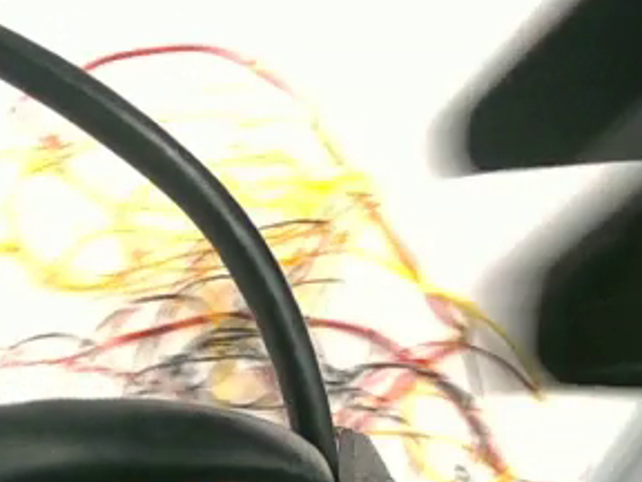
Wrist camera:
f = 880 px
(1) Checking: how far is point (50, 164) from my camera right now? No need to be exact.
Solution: 435 mm.
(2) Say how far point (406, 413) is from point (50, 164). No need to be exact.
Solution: 214 mm.
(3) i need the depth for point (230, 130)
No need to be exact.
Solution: 487 mm.
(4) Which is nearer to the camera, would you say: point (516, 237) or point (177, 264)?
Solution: Point (177, 264).
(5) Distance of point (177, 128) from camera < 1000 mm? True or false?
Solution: True.
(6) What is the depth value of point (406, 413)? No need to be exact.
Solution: 427 mm.
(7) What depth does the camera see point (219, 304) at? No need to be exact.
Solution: 422 mm.
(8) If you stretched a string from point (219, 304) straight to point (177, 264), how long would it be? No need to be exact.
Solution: 29 mm.
